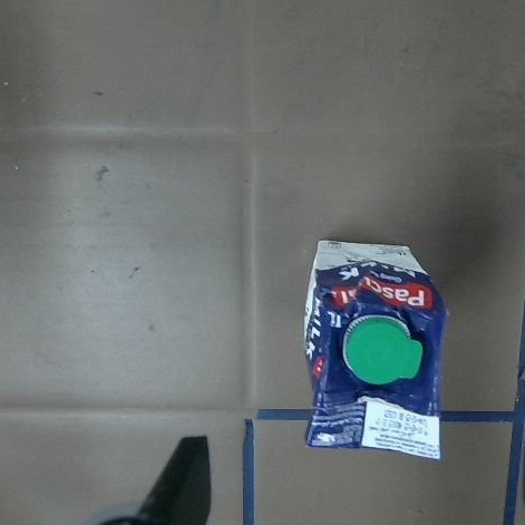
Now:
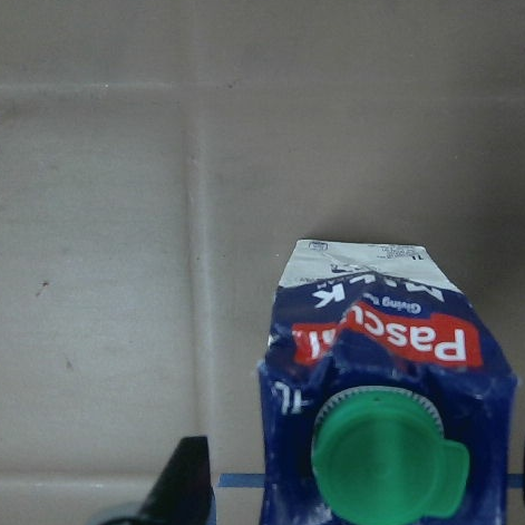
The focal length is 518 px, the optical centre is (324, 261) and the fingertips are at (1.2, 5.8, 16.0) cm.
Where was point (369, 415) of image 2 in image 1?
[374, 328]
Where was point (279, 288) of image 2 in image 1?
[316, 269]
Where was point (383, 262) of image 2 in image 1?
[380, 256]
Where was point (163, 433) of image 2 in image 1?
[217, 378]
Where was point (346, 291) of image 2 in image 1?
[359, 271]
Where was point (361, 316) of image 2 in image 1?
[369, 282]
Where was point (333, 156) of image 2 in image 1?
[346, 183]
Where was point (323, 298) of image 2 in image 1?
[346, 275]
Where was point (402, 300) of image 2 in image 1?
[392, 275]
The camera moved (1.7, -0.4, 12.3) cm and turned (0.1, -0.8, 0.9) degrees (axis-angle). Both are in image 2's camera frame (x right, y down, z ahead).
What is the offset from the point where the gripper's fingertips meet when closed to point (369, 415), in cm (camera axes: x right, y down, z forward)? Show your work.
Same point in image 1: (374, 328)
Lens distortion: small
Without the rotation = (374, 328) rotated by (-0.1, 0.8, -0.9) degrees = (382, 328)
Shift in y = 328 - 415 = -87 px
Pixels from centre = 328 - 261 = 67 px
Depth = (focal length * move down - pixels from centre * move ahead) / shift = (518 * (-0.4) - 67 * 12.3) / (-87) = (-207.2 - 824.1) / (-87) = -1031.3 / (-87) = 11.9 cm
Right of the camera = (x - centre x) * depth / focal length = (369 - 324) * 11.9 / 518 = 1.0 cm
Down from the camera = (y - centre y) * depth / focal length = (415 - 261) * 11.9 / 518 = 3.5 cm
Offset = (right, down, depth) - fingertips = (1.0, 3.5, 11.9) - (1.2, 5.8, 16.0) = (-0.2, -2.3, -4.1) cm
Between the fingers? no
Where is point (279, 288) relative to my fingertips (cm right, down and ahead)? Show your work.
Same point in image 1: (316, 269)
Lens distortion: small
Without the rotation = (316, 269) rotated by (-0.1, 0.8, -0.9) degrees = (323, 270)
Shift in x = 323 - 279 = 44 px
Pixels from centre = 323 - 324 = -1 px
Depth = (focal length * move right - pixels from centre * move ahead) / shift = (518 * 1.7 - (-1) * 12.3) / 44 = (880.6 - (-12.3)) / 44 = 892.9 / 44 = 20.3 cm
Right of the camera = (x - centre x) * depth / focal length = (279 - 324) * 20.3 / 518 = -1.8 cm
Down from the camera = (y - centre y) * depth / focal length = (288 - 261) * 20.3 / 518 = 1.1 cm
Offset = (right, down, depth) - fingertips = (-1.8, 1.1, 20.3) - (1.2, 5.8, 16.0) = (-3.0, -4.7, 4.3) cm
Between the fingers? no
